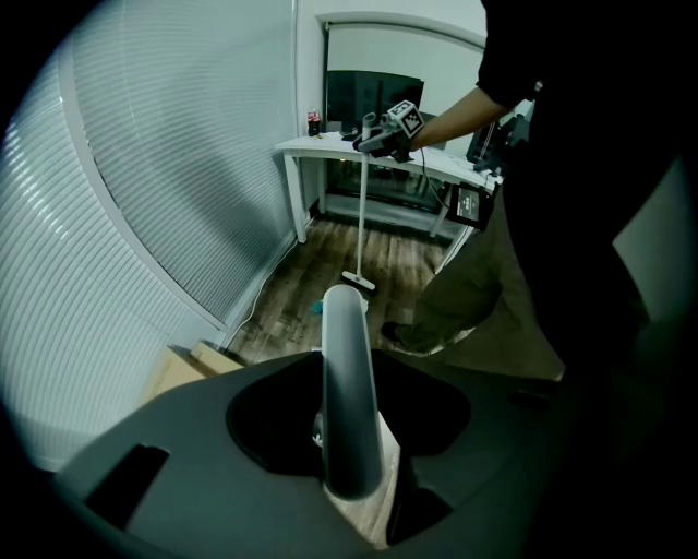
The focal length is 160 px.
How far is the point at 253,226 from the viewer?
0.835m

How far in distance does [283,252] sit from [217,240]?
0.571 m

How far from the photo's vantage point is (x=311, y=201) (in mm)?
1405

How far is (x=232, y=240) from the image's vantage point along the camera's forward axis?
716 mm

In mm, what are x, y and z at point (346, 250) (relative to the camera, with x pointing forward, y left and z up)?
(1259, 6, 202)

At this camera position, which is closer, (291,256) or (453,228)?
(291,256)

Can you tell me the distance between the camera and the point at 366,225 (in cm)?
148.6

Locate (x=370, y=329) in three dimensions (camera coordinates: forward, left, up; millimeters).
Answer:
(904, -132, -299)

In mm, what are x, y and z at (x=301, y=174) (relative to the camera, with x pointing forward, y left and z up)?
(1099, 342, 774)

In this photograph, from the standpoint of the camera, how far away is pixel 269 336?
2.677ft

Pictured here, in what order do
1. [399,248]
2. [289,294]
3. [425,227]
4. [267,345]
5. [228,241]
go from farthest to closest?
1. [425,227]
2. [399,248]
3. [289,294]
4. [267,345]
5. [228,241]

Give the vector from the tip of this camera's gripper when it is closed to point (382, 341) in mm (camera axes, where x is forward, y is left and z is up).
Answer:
(756, -188, -305)

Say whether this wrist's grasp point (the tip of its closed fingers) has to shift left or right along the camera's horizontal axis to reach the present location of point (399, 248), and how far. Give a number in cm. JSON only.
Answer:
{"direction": "right", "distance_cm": 43.4}

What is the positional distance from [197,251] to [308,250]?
2.534 ft

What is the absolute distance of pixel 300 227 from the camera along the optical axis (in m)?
1.170

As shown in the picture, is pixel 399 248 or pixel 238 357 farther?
pixel 399 248

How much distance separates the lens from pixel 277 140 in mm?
768

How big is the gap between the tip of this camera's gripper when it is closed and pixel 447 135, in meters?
0.537

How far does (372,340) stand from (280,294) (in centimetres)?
61.5

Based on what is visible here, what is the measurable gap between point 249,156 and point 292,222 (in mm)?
643

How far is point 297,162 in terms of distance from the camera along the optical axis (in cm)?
82.8

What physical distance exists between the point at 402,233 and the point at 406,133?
3.909ft

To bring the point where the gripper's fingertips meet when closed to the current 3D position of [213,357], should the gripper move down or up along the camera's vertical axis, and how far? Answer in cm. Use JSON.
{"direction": "down", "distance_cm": 27.6}

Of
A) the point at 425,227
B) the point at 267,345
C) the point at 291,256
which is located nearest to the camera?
the point at 267,345

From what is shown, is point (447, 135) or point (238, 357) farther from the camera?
point (238, 357)

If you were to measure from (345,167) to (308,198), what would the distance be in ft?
3.397

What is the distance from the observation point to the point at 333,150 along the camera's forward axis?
2.264 feet
